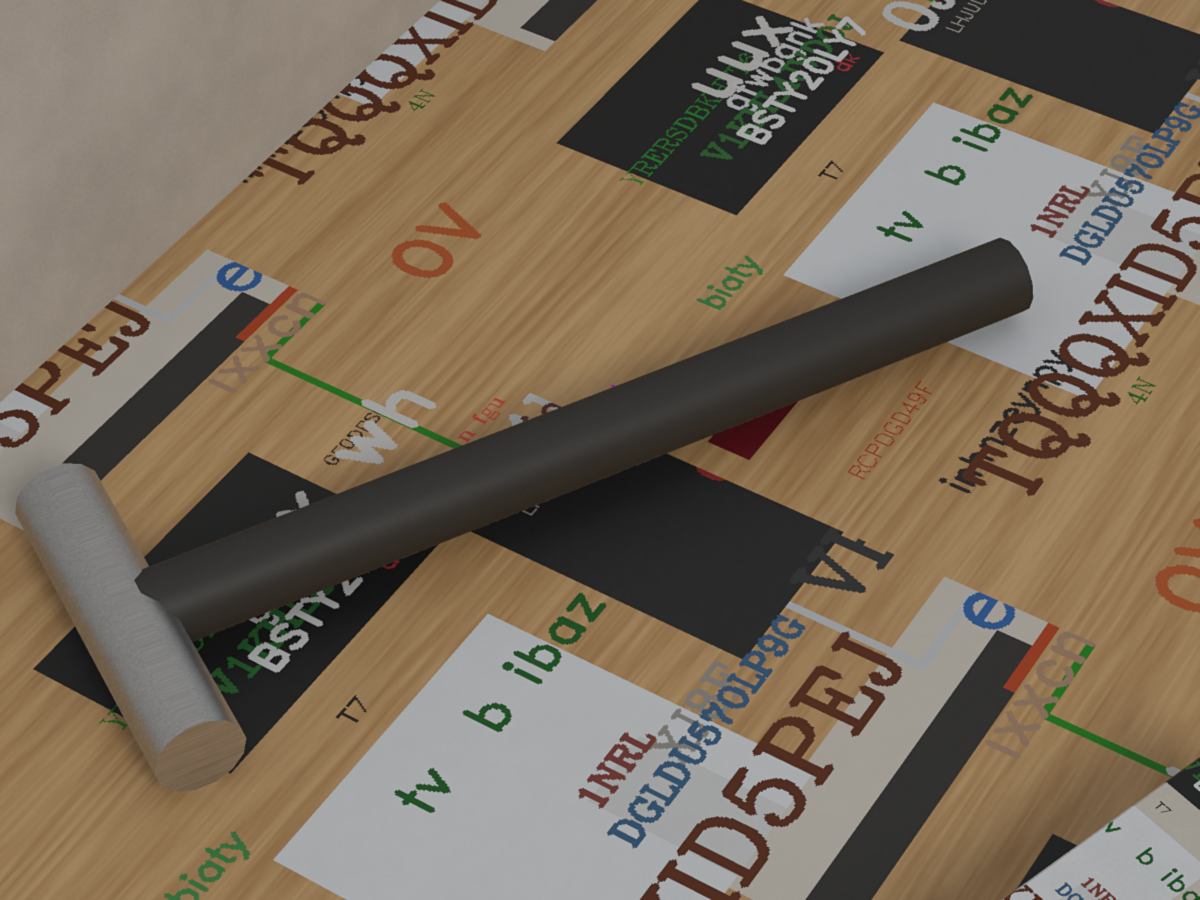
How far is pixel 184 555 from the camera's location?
82.9cm

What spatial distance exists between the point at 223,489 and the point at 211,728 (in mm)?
113

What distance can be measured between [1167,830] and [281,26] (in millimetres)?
411

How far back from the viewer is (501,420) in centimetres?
89.8

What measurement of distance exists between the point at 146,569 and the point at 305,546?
4.5 cm

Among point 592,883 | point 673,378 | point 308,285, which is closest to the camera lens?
point 592,883

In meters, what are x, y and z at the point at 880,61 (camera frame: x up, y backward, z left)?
(0.136, -1.017, -0.098)

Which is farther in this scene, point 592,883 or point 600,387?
point 600,387

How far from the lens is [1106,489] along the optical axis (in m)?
0.873

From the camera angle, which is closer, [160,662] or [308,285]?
[160,662]

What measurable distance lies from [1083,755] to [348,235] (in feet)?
1.013

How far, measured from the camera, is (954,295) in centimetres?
90.0

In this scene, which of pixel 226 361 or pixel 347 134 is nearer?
pixel 226 361

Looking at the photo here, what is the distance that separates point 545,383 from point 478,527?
0.233ft

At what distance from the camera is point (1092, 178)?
0.972 metres

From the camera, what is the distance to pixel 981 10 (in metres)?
1.036

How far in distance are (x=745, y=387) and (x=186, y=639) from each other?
0.612ft

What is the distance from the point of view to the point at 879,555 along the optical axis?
0.856 m

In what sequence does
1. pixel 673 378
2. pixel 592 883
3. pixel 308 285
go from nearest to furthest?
1. pixel 592 883
2. pixel 673 378
3. pixel 308 285

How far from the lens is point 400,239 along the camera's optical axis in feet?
3.140

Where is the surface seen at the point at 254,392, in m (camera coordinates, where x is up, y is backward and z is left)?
(0.018, -0.908, 0.108)

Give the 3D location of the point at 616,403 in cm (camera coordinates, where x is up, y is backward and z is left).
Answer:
(1.4, -86.6, -0.5)

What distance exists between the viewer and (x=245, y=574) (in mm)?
825
